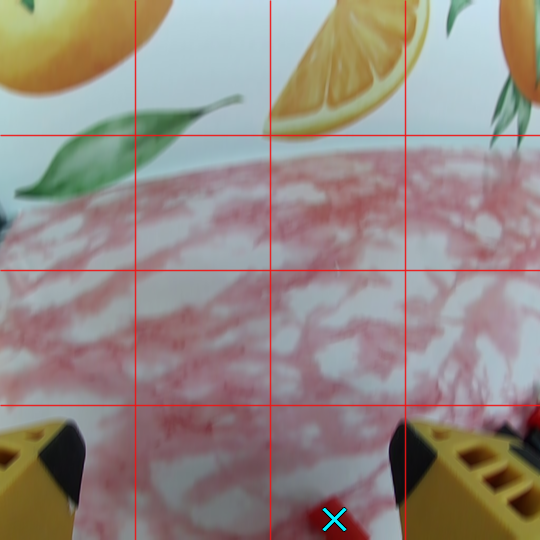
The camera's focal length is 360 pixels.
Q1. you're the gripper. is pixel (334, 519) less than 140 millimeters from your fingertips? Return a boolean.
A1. true

